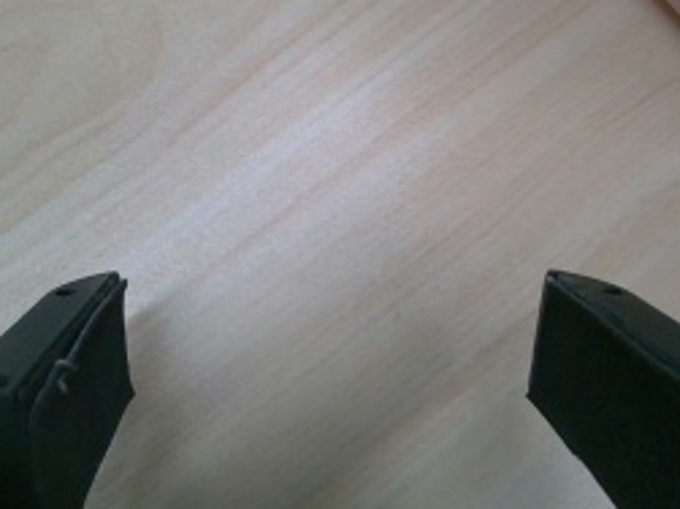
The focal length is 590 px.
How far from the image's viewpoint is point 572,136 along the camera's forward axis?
5.35 inches

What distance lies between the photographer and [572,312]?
0.293 feet

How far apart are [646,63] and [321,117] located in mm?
77

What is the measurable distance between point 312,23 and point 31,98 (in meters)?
0.062

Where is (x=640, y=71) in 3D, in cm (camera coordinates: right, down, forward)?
(6.8, -4.1, 14.3)

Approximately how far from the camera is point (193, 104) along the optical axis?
122 millimetres

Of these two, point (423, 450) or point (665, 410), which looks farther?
point (423, 450)

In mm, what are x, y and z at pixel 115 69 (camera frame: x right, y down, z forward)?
(-48, -39, 121)

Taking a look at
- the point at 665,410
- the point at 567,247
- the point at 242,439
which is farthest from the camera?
the point at 567,247

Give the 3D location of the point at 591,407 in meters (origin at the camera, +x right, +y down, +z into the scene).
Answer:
(0.035, 0.021, 0.085)

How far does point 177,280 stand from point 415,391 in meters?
0.052

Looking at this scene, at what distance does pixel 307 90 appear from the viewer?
5.01 inches

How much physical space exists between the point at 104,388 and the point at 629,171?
0.385ft

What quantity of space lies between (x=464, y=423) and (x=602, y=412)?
1.47 inches

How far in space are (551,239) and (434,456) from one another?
0.051 m

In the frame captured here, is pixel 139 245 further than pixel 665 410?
Yes

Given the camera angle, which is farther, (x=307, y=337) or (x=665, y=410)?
(x=307, y=337)

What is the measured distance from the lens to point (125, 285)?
0.354ft

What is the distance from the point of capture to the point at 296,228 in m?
0.120

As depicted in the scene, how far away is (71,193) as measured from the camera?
0.371 feet

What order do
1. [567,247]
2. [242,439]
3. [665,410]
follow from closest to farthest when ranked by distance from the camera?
[665,410] < [242,439] < [567,247]

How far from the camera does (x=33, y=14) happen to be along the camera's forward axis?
0.120m

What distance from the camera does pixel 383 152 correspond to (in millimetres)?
127
